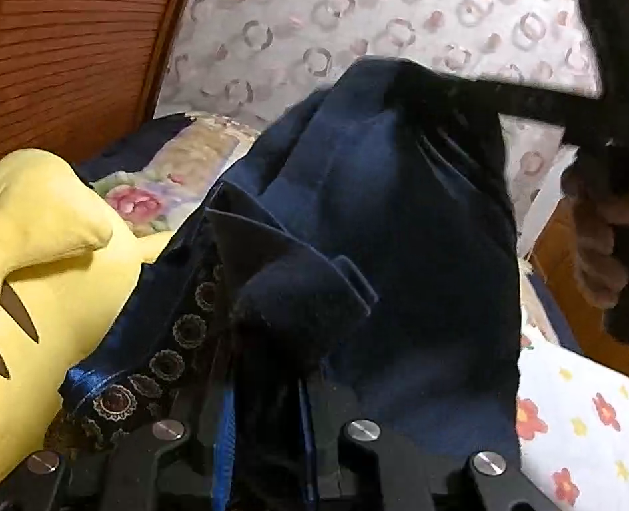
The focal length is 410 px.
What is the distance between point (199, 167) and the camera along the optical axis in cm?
90.4

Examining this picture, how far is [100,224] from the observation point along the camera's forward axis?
0.326 metres

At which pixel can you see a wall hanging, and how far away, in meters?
(344, 4), 1.669 meters

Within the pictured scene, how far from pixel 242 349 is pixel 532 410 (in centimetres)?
26.8

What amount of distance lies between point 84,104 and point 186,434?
87.4cm

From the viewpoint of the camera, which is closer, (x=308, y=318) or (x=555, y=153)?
(x=308, y=318)

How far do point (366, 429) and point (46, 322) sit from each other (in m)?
0.289

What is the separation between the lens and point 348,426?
0.250 feet

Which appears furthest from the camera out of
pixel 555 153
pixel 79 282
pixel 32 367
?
pixel 555 153

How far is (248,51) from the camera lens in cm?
180.5

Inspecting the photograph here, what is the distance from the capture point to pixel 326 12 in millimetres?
1695

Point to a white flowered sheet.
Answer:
(610, 458)

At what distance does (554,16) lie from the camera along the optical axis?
61.58 inches

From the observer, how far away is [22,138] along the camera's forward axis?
21.83 inches

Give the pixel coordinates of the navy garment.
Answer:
(411, 231)

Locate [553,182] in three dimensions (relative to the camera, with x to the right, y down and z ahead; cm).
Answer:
(133.2, -39.5, 197.9)

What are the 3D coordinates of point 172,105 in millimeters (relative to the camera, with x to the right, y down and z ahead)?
(-722, -781, 1944)

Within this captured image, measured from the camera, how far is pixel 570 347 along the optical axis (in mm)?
1033

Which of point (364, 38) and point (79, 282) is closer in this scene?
point (79, 282)

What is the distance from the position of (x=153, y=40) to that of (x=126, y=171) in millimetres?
444
